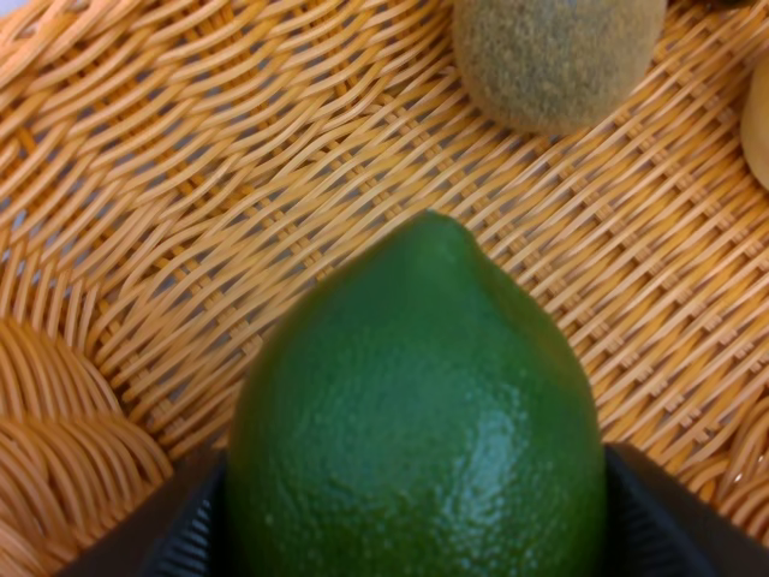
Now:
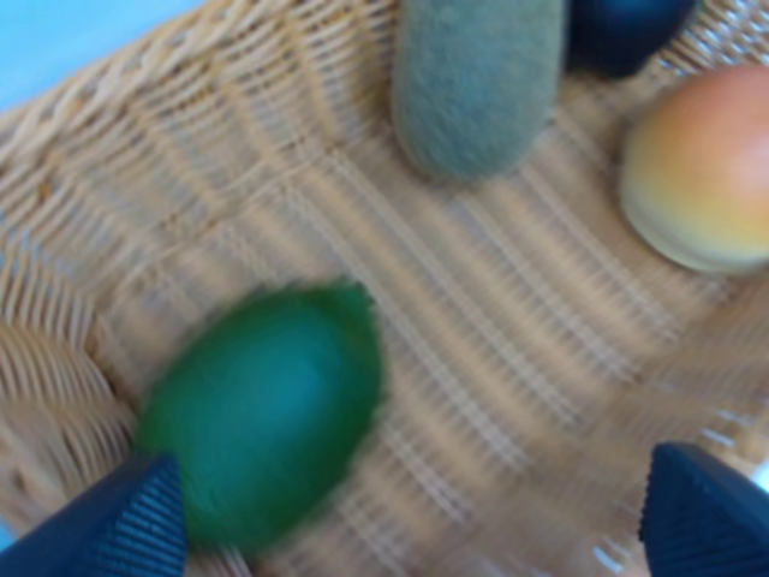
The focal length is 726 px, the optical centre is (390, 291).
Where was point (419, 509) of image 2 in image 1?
hidden
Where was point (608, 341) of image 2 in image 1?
[738, 326]
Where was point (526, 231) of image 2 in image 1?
[626, 191]
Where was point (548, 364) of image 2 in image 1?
[664, 356]
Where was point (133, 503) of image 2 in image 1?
on the gripper
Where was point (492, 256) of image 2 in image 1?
[584, 223]
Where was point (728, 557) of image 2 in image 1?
on the gripper
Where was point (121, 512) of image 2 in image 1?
on the gripper
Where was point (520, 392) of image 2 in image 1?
[631, 391]
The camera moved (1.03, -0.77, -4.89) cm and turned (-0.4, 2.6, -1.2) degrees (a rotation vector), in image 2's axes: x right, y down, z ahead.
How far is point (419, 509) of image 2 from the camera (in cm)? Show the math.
In image 1: hidden, so can't triangulate
Depth by eye: about 22.7 cm
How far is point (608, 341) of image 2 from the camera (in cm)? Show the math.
In image 1: (738, 326)
Lens distortion: small
Corrected for the turn = (738, 326) rotated by (0.4, -2.6, 1.2) degrees = (697, 327)
Parallax in x = 697 - 608 = 89 px
Pixels from centre = 697 - 390 = 307 px
Depth = (focal length * move right - pixels from centre * move ahead) / parallax = (726 * 1.03 - 307 * (-4.89)) / 89 = (747.78 - (-1501.23)) / 89 = 2249.01 / 89 = 25.3 cm
